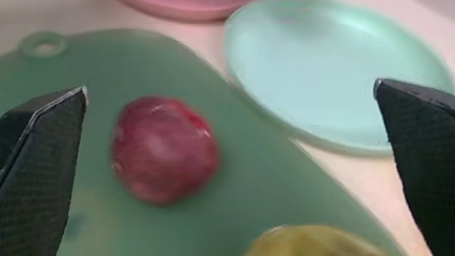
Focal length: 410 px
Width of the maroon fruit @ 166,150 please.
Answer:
5.7 cm
